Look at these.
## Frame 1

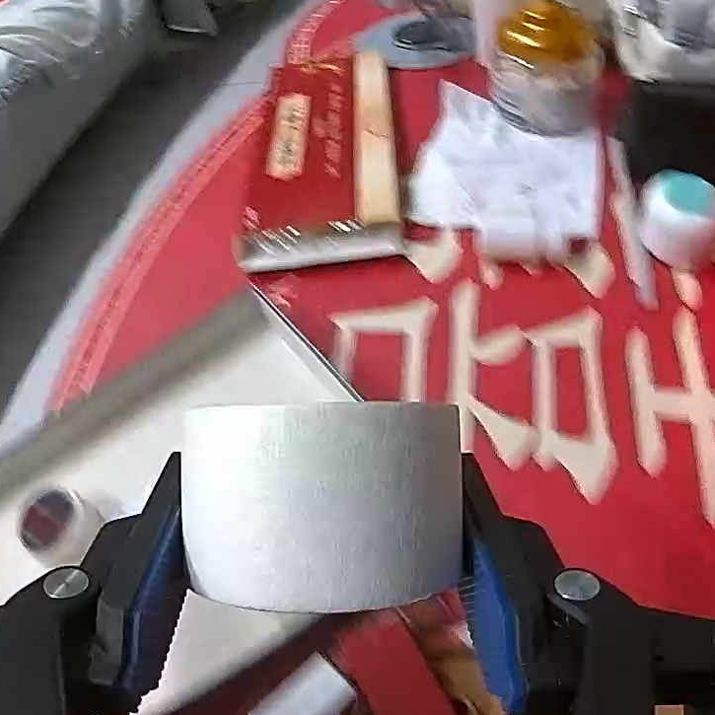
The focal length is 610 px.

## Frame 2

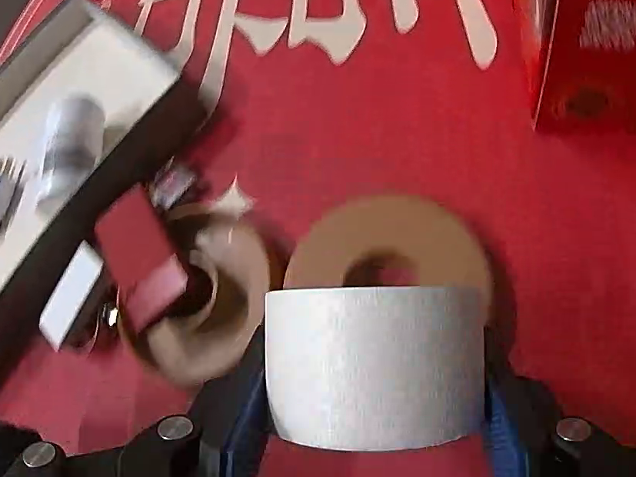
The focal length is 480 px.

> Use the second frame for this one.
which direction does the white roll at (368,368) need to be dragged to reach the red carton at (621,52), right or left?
right
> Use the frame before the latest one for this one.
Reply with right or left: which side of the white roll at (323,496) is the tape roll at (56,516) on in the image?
left
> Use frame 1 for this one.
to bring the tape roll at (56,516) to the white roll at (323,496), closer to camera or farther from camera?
closer
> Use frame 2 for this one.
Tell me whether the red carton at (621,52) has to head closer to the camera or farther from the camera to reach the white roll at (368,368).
closer
